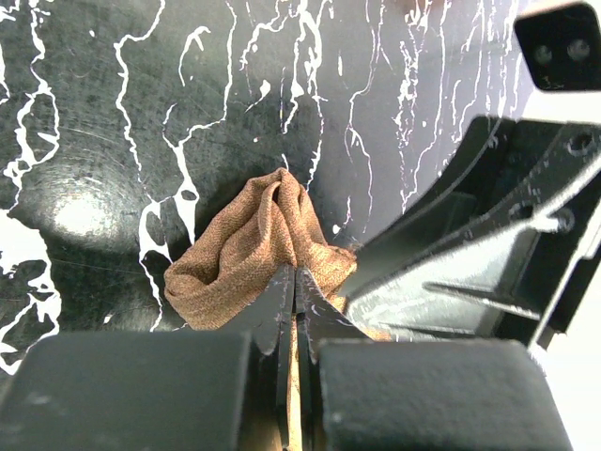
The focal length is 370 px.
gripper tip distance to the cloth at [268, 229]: 23 millimeters
